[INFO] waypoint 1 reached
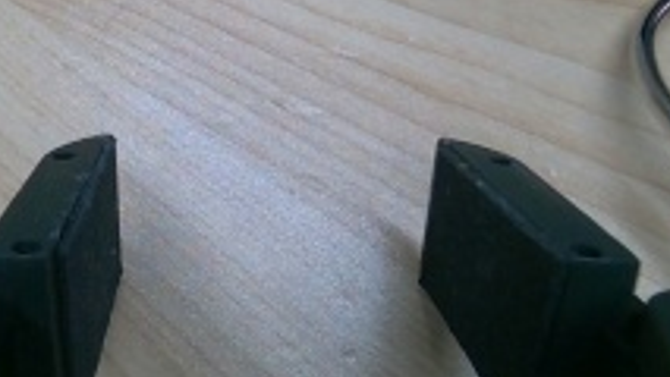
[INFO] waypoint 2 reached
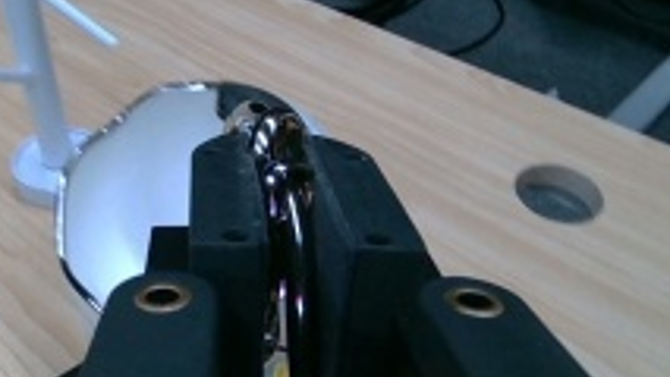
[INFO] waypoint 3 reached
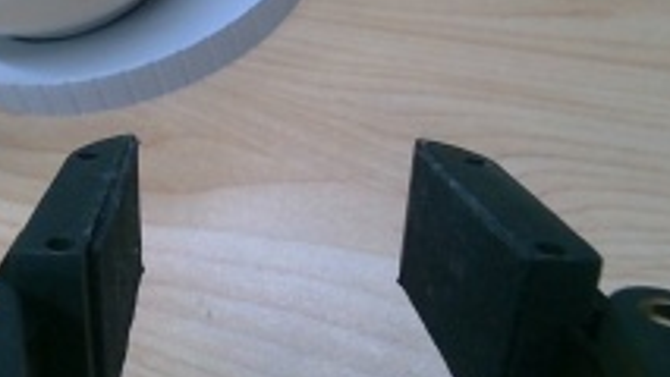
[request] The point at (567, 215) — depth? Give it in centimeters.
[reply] 19.2 centimetres.
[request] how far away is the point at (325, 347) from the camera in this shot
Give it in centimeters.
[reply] 17.2 centimetres.
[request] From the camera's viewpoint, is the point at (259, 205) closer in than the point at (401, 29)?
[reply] Yes.
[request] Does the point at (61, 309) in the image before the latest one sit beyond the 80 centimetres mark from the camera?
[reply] No.
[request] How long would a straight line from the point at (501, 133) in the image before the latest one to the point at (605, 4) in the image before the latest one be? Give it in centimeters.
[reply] 156.9 centimetres.
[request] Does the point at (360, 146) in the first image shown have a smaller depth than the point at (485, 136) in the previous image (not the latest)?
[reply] Yes.
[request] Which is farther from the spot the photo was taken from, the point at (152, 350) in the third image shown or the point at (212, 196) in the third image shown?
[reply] The point at (212, 196) in the third image shown.
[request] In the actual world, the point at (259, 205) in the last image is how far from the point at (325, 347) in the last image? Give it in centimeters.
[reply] 4.8 centimetres.
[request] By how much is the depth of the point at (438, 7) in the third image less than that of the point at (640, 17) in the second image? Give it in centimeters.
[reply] 157.7 centimetres.
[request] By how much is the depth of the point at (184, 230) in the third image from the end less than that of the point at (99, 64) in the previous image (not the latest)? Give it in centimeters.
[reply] 38.8 centimetres.
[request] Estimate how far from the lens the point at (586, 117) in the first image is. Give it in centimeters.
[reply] 13.3 centimetres.
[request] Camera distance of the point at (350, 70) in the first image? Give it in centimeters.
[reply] 13.0 centimetres.
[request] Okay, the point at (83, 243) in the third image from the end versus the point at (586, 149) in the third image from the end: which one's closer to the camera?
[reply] The point at (83, 243) in the third image from the end.
